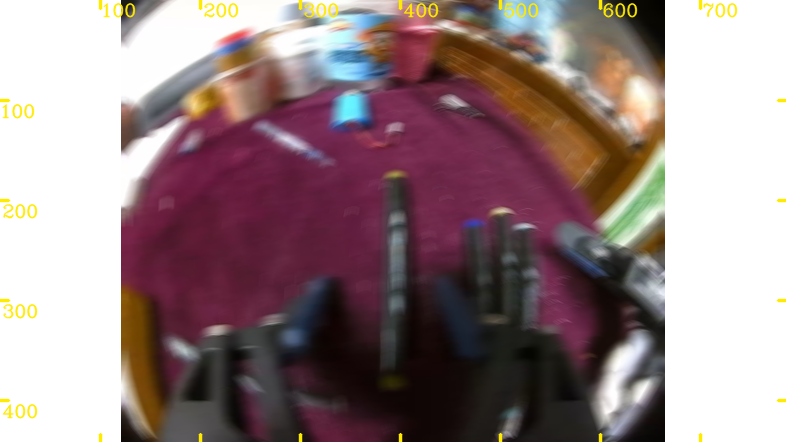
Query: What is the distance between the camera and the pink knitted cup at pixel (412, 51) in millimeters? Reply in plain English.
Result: Maybe 243 mm.
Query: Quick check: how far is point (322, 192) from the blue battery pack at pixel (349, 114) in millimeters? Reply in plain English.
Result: Looks like 96 mm.
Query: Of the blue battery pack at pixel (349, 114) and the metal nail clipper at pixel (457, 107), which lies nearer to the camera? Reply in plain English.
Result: That's the blue battery pack.
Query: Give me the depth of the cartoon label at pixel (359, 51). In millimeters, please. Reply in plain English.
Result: Roughly 202 mm.
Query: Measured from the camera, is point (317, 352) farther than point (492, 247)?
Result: No
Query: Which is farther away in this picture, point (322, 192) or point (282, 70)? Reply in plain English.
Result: Point (282, 70) sits farther back.
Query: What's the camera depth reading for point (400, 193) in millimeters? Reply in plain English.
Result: Looks like 148 mm.
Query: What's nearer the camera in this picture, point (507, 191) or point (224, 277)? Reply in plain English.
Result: The closer one is point (224, 277).
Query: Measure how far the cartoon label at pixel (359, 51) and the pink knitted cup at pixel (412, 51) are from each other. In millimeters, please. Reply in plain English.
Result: Looks like 100 mm.
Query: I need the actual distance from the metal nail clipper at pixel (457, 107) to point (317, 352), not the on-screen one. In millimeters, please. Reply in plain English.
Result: approx 316 mm
